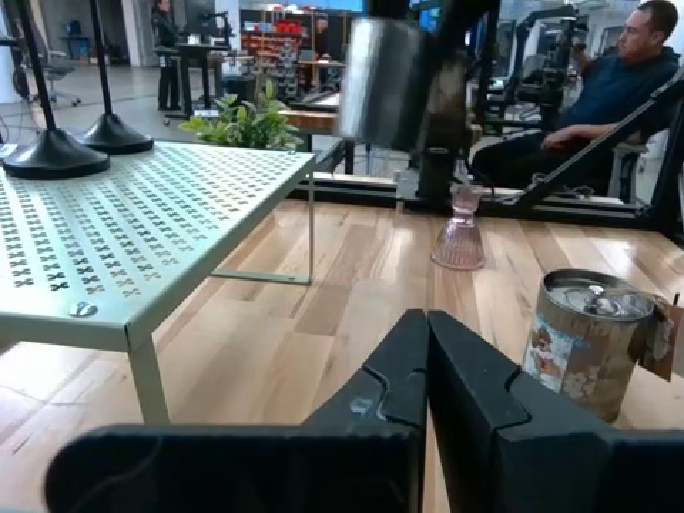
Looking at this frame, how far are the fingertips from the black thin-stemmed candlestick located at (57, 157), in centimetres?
36.3 cm
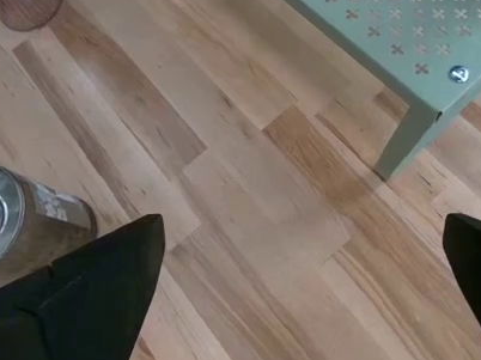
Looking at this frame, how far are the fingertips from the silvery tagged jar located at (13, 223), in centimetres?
22.0 cm
